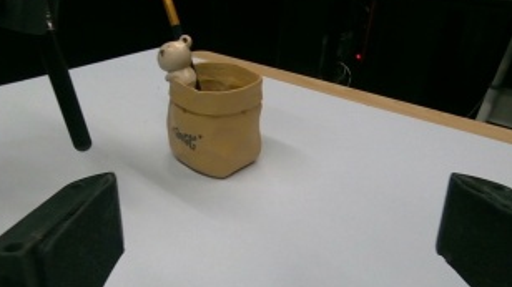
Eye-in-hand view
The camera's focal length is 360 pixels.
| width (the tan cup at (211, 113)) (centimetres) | 7.7 |
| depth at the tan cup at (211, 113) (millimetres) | 272 |
